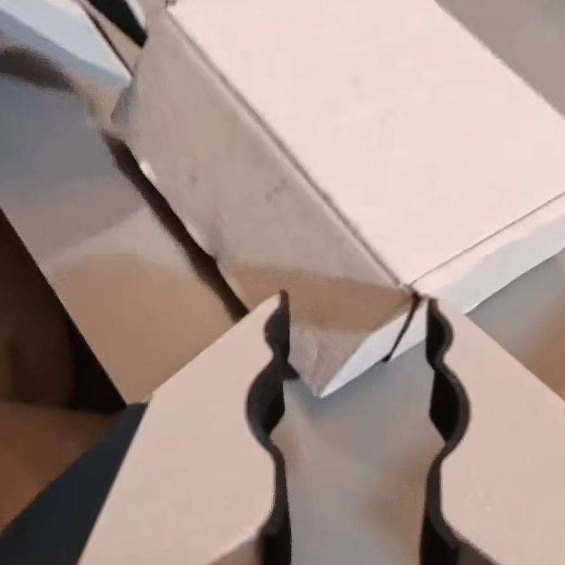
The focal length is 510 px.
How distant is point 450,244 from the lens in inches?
6.17

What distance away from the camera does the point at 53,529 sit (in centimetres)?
7.2

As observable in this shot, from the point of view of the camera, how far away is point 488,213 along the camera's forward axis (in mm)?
164

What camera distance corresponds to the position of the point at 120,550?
6.8 centimetres

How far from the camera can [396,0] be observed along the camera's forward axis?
222mm

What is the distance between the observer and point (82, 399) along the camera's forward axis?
12.74 inches

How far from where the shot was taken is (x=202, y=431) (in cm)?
8.7

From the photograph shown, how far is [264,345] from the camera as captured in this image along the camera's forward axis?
0.361 feet
